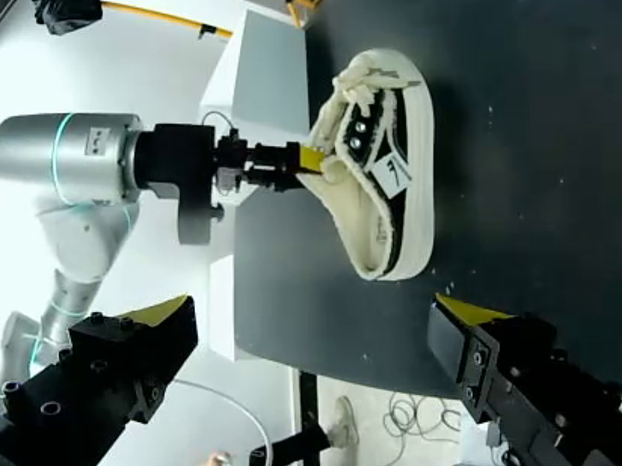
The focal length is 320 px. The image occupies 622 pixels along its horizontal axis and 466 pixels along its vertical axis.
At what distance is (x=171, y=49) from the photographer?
62.54 inches

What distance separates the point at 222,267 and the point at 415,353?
120.3 cm

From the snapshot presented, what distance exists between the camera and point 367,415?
1353 millimetres

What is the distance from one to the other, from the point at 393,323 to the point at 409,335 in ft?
0.085

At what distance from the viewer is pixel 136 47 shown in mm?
1478

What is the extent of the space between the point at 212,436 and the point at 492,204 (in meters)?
1.780

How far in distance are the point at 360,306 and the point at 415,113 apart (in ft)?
0.740

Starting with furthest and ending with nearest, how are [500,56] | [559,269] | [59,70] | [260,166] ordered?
[59,70] → [260,166] → [500,56] → [559,269]

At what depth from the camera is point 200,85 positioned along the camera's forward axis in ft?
5.487

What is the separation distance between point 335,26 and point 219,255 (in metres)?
1.386

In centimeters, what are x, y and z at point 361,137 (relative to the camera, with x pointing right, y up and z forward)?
(4.3, 8.1, 26.3)

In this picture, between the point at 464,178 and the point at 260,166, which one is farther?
the point at 260,166

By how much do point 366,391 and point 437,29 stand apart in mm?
1503

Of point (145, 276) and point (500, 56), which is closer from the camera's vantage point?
point (500, 56)

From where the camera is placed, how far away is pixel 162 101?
1559mm

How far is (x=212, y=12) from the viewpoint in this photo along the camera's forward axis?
5.604ft

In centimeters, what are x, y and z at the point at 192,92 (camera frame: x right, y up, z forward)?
(-70.2, 80.3, 164.9)

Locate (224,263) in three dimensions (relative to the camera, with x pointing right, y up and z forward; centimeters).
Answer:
(-38.2, -13.9, 137.9)

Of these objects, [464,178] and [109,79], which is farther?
[109,79]

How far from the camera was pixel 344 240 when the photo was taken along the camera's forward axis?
319 mm

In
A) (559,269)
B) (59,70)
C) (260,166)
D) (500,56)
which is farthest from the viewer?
(59,70)

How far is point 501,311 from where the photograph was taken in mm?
215

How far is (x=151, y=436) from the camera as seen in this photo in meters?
1.264
